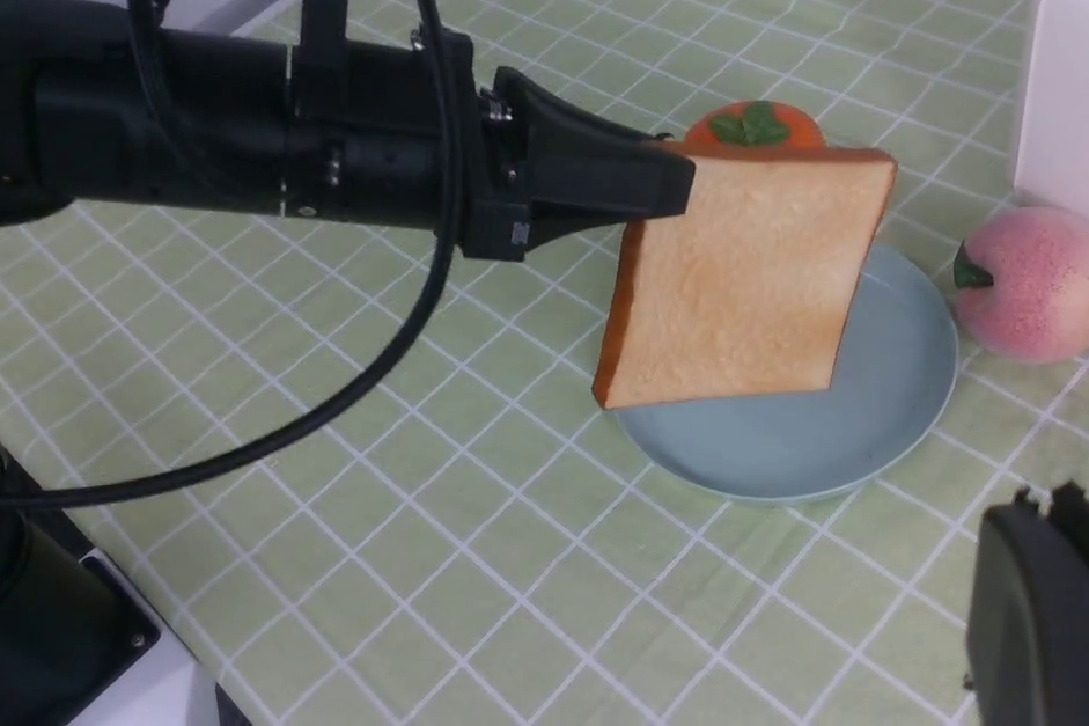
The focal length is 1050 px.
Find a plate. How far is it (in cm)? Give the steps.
Location: (773, 449)
Edge pixels: (686, 481), (949, 312)
Size in the image = √((949 − 686)² + (481 − 312)²) = 313 px
True size ≈ 16.9 cm
Distance = focal length × true size / size in the image = 1050 × 16.9 / 313 = 56.7 cm
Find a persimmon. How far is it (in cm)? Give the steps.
Location: (752, 122)
Edge pixels: (697, 122), (817, 124)
Size in the image = √((817 − 697)² + (124 − 122)²) = 120 px
True size ≈ 7.2 cm
Distance = focal length × true size / size in the image = 1050 × 7.2 / 120 = 63.0 cm
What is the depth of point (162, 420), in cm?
66.7
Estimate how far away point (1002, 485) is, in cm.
50.7
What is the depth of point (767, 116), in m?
0.631
